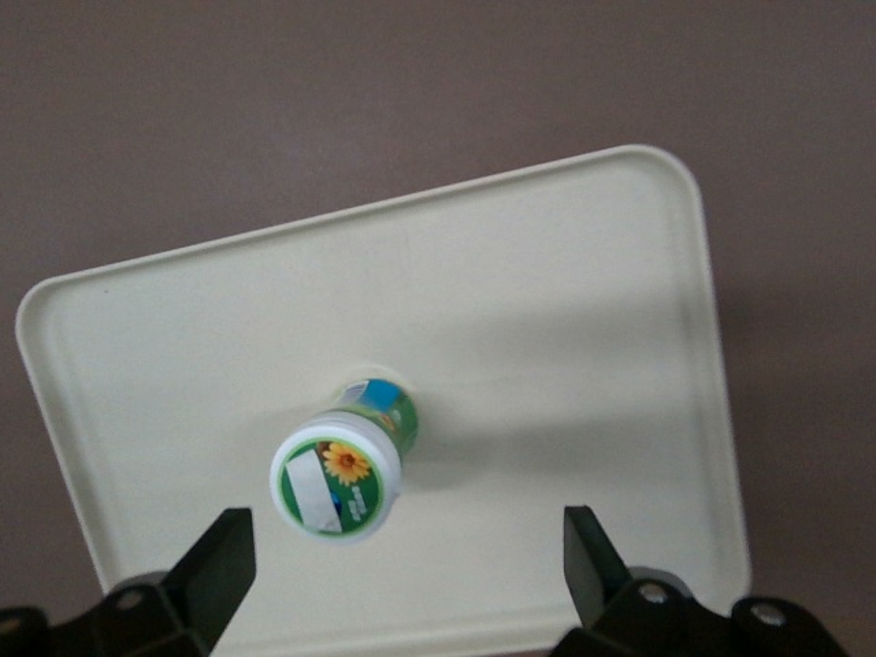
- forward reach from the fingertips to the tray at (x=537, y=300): 13.8 centimetres
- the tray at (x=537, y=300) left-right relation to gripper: right
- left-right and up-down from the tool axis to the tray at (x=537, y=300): right: 5.9 centimetres; up: 5.2 centimetres
